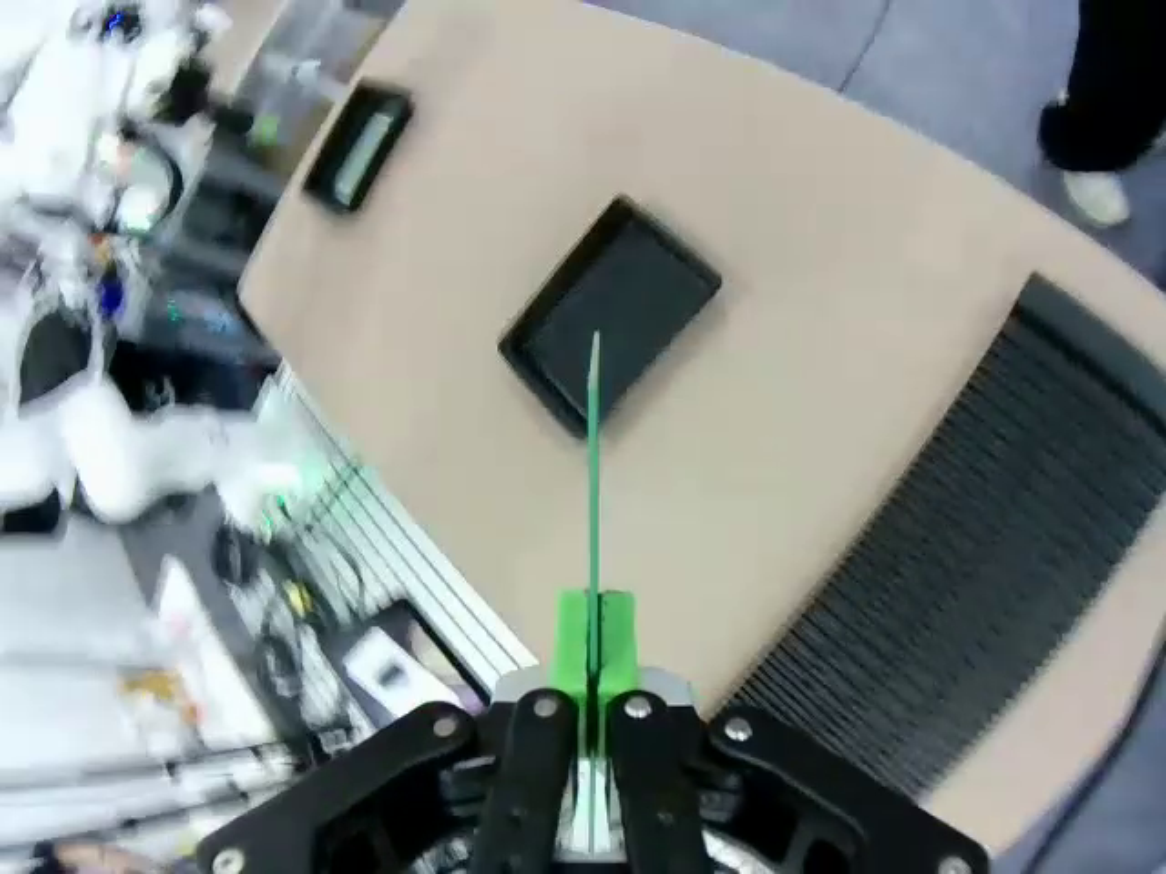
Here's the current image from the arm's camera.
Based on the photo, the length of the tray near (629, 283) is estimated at 7.5 inches.
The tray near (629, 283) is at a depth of 23.2 inches.
